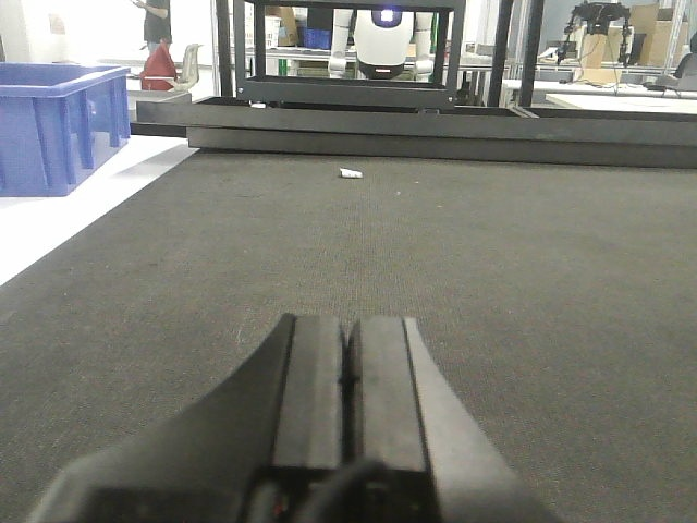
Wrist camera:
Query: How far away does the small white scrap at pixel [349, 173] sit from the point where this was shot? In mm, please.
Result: Around 834 millimeters.
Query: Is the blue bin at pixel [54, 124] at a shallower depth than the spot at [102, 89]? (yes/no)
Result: Yes.
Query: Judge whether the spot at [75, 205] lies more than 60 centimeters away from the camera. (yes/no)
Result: Yes.
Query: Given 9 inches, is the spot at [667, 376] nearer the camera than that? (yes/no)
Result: No.
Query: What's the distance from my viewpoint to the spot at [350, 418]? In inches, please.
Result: 3.3 inches, roughly.
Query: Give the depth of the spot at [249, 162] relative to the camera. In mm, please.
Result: That's 907 millimeters.
